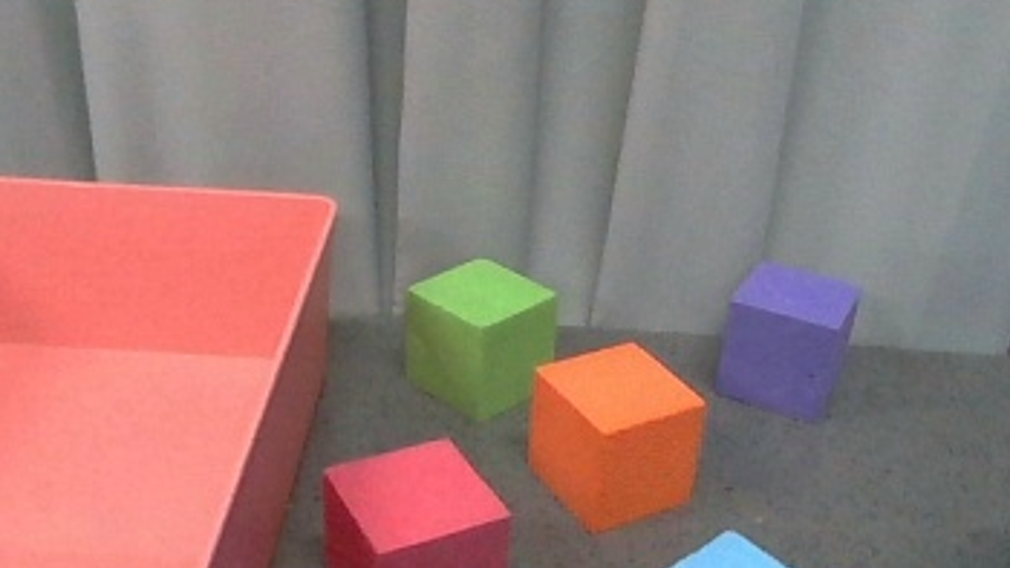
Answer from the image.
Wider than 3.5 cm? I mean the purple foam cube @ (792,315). Yep.
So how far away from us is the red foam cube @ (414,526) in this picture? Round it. 46 cm.
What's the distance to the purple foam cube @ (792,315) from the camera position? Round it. 63 cm.
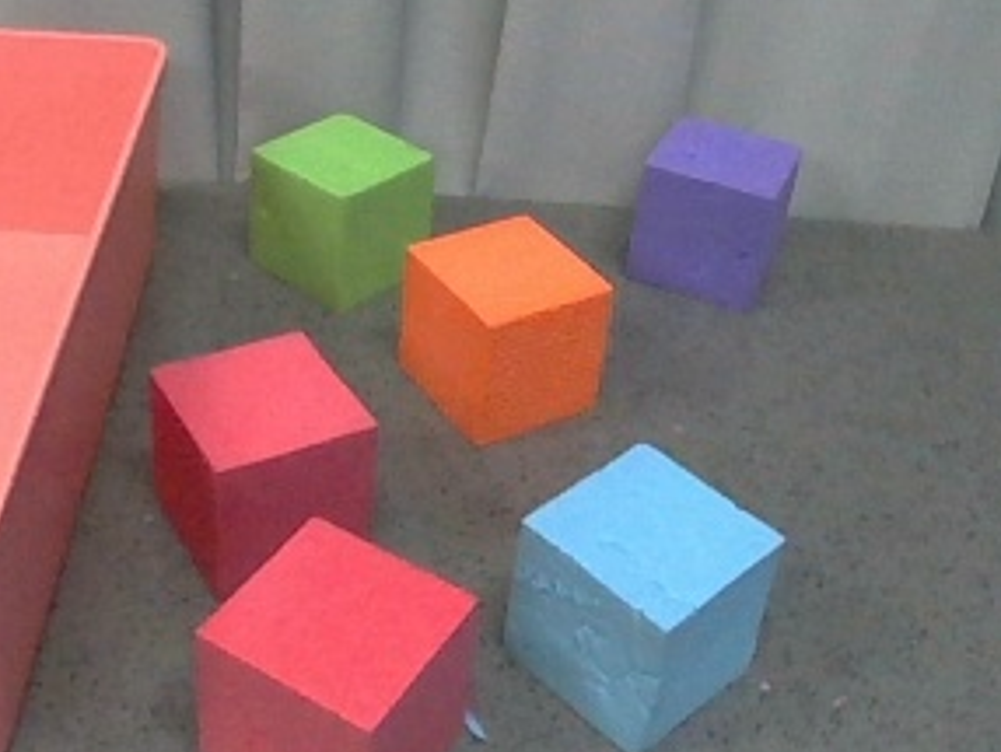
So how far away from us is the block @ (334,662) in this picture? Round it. 38 cm.
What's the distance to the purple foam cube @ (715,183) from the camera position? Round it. 63 cm.
